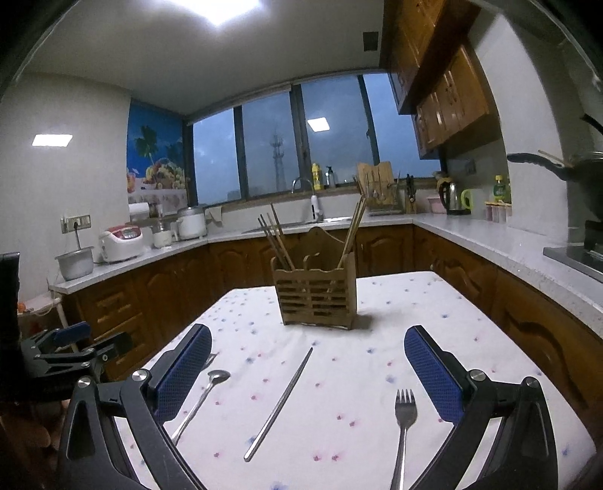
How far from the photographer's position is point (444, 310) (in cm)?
37.0

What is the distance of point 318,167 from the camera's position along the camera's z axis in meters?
1.731

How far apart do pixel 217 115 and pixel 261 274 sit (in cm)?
173.5

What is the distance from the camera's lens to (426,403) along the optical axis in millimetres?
189

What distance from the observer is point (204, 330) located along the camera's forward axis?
0.320 ft

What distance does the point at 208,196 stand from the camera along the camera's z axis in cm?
210.7

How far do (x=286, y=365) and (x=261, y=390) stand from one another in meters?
0.058

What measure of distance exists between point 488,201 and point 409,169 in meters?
0.982

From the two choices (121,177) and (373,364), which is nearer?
(373,364)

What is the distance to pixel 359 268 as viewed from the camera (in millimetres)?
1288

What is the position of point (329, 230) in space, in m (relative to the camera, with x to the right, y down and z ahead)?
(0.136, -0.157, 1.297)

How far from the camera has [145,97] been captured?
4.249 ft

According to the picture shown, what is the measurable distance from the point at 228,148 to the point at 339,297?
2096mm

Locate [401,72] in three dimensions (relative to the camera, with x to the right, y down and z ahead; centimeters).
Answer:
(63.7, -122.9, 106.0)

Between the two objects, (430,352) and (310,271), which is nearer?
(430,352)

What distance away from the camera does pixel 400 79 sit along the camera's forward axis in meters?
1.127

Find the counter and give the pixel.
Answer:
(490, 241)

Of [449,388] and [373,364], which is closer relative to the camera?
[449,388]
